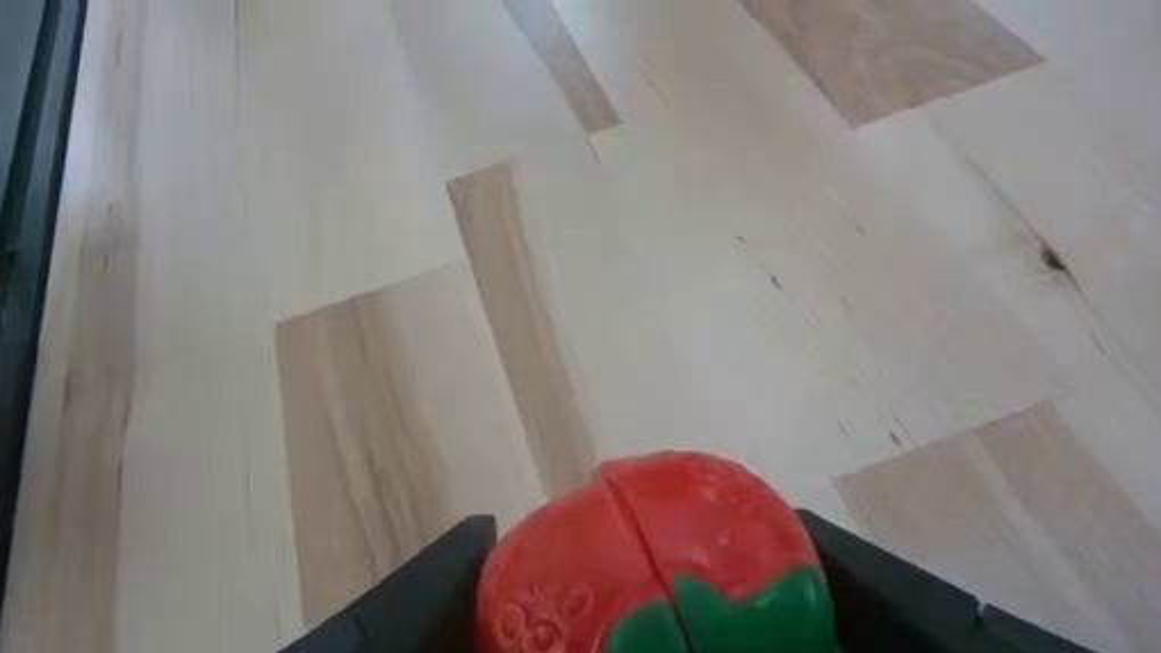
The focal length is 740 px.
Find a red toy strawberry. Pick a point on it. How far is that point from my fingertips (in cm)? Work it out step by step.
Where the fingertips would meet: pixel (639, 539), depth ≈ 10.9 cm
Red toy strawberry: pixel (661, 626), depth ≈ 7.3 cm
Forward = object depth - fingertip depth = 7.3 - 10.9 = -3.6 cm
Right of the fingertips ≈ -0.1 cm
Down from the fingertips ≈ 0.3 cm
Total distance = sqrt(forward^2 + right^2 + down^2) = sqrt((-3.6)^2 + (-0.1)^2 + 0.3^2) = 3.6 cm
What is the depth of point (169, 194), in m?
0.185
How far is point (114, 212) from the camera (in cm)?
18.5
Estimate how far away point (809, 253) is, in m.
0.142
